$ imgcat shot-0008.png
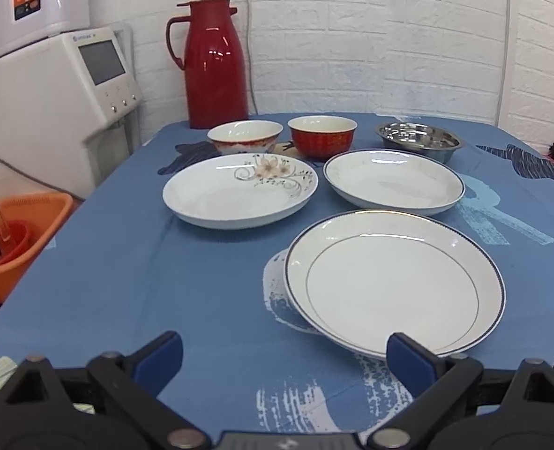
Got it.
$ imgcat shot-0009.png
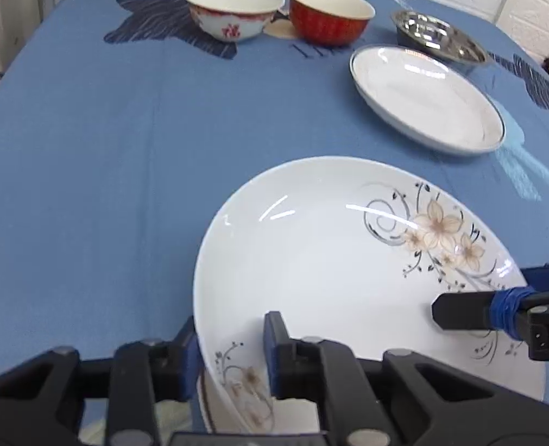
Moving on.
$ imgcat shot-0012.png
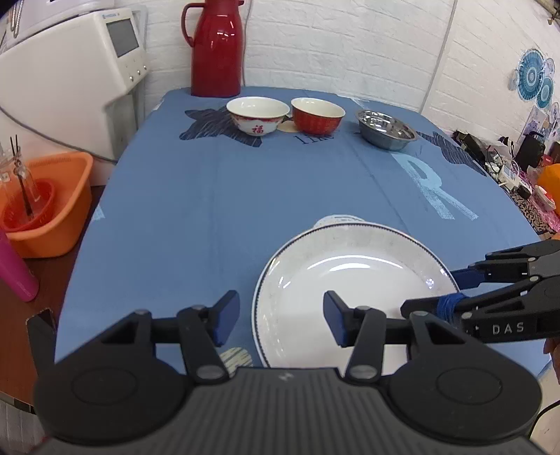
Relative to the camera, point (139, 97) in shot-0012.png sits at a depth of 61.0 centimeters.
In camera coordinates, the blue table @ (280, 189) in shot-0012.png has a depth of 35.1 centimeters.
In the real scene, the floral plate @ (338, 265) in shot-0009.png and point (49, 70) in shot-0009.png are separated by 33.6 centimeters, point to point.
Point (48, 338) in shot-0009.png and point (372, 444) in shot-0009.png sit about 19.2 centimeters from each other.
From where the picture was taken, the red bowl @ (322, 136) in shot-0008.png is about 48.3 centimeters away.
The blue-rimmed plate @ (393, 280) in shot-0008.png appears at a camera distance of 27.5 centimeters.
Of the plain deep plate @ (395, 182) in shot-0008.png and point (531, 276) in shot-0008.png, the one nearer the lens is point (531, 276) in shot-0008.png.
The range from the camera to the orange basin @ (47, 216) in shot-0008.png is 66.8 centimeters.
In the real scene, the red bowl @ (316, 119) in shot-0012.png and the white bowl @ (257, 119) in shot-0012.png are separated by 11.0 centimeters, point to point.
